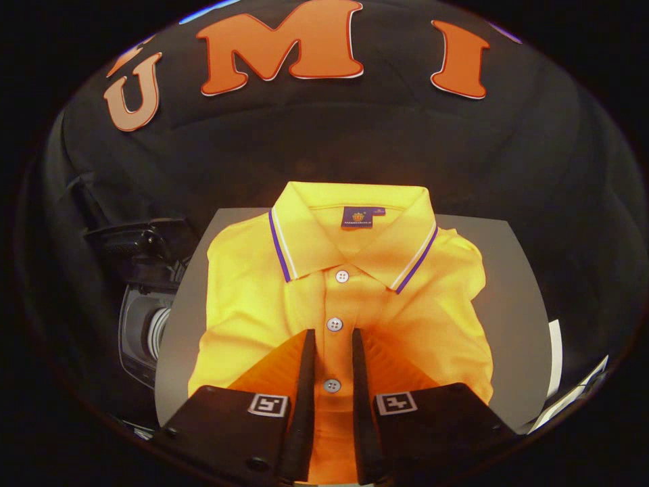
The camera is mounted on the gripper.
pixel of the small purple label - (357, 217)
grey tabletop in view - yes
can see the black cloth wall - yes
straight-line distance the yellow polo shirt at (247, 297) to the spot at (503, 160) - 84.8 centimeters
